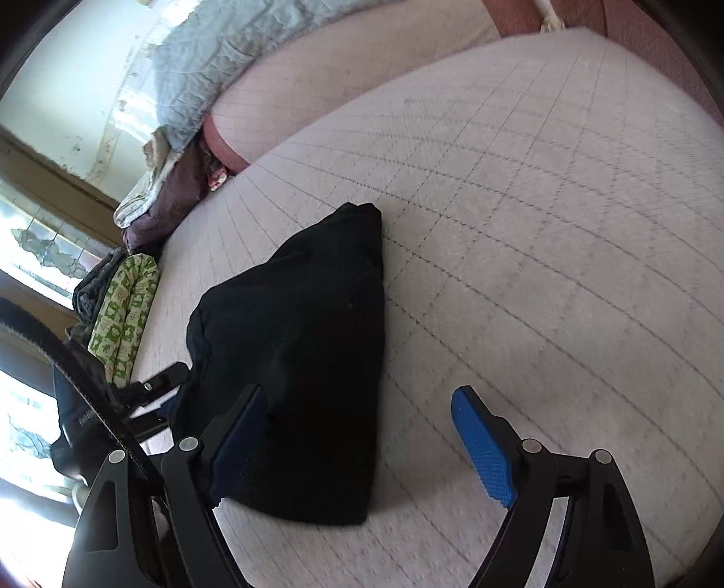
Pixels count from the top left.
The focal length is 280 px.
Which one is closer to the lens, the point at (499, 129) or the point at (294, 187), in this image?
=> the point at (499, 129)
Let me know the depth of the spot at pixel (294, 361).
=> 0.130 meters
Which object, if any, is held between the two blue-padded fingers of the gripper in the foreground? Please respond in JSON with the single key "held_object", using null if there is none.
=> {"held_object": null}
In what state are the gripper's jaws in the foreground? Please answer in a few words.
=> Open, with fingers apart
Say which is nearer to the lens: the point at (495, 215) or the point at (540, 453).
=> the point at (540, 453)
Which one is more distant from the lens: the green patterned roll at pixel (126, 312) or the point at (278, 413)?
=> the green patterned roll at pixel (126, 312)
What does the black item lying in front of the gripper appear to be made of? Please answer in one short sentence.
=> It appears to be made of fabric.
